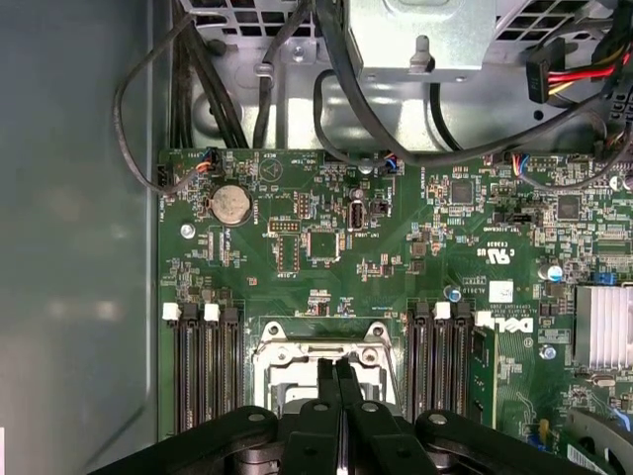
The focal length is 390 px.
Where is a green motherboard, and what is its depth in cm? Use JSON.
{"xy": [326, 248], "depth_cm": 21.4}
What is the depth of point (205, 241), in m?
0.213
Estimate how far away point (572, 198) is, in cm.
21.3
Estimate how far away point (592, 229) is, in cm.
21.4
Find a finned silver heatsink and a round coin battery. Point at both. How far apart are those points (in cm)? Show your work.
Finned silver heatsink: at (602, 328), depth ≈ 20.4 cm
Round coin battery: at (229, 203), depth ≈ 20.7 cm
Difference across the image ≈ 20.7 cm
Depth difference = 20.7 - 20.4 = 0.3 cm
Straight-line distance = √(difference across the image² + depth difference²) = √(20.7² + 0.3²) = 20.7 cm
